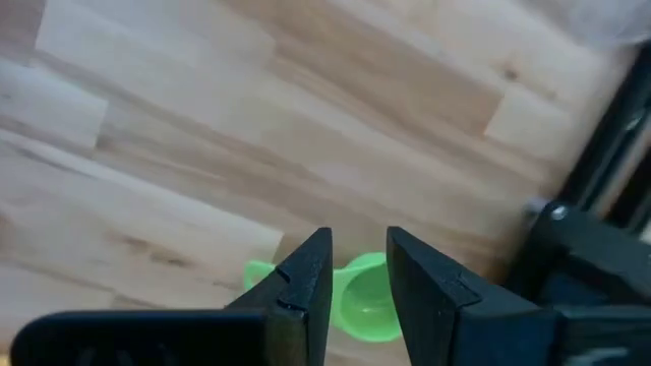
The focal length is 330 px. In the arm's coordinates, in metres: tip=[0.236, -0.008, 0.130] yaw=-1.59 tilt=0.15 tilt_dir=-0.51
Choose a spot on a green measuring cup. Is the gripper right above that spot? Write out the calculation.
Green measuring cup: at (362, 309)
Where the gripper would land: (331, 165)
Error right in the image ≈ 0.022 m
Error up in the image ≈ -0.108 m
Image right, in the arm's axes = (cos(yaw), sin(yaw)) = (cos(-1.59), sin(-1.59)) = (-0.019, -1.000)
Image up, in the arm's axes = (-sin(yaw), cos(yaw)) = (1.000, -0.019)
Move = error right × image right + error up × image up = 0.022 × (-0.019, -1.000) + (-0.108) × (1.000, -0.019) = (-0.108, -0.020) m
Goal = tip + move = (0.236, -0.008) + (-0.108, -0.020) = (0.128, -0.028) m
Distance to move = √((-0.108)² + (-0.020)²) = 0.110 m
Lined up (within 0.02 m)? 0.110 ≥ 0.02, so no
